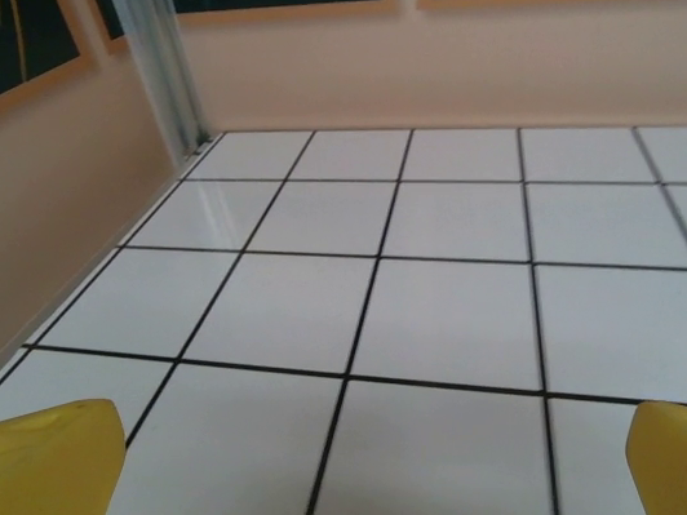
(1) the depth at the spot at pixel (13,267)? Use cm. Roughly is fine.
Solution: Looks like 38 cm.
(2) the depth at the spot at pixel (686,289)? Use cm. Roughly is fine.
Solution: Looks like 28 cm.
(3) the depth at the spot at pixel (413,424)? Use cm. Roughly is fine.
Solution: Looks like 24 cm.
